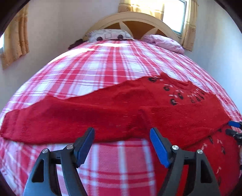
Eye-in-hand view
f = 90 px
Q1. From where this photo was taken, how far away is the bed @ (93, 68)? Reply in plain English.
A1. Its depth is about 32.7 centimeters.

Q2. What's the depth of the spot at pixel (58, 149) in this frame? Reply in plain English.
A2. 11.6 centimeters, roughly.

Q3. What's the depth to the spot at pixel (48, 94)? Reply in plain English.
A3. The camera is 20.3 centimeters from the spot at pixel (48, 94).

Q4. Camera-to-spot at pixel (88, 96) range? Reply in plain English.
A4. The depth is 21.0 centimeters.

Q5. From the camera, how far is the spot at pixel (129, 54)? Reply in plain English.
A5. Depth: 51.4 centimeters.

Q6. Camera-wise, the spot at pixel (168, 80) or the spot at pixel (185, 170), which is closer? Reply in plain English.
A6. Looks like the spot at pixel (185, 170).

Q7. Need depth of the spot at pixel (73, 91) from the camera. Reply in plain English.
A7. Roughly 22.4 centimeters from the viewpoint.

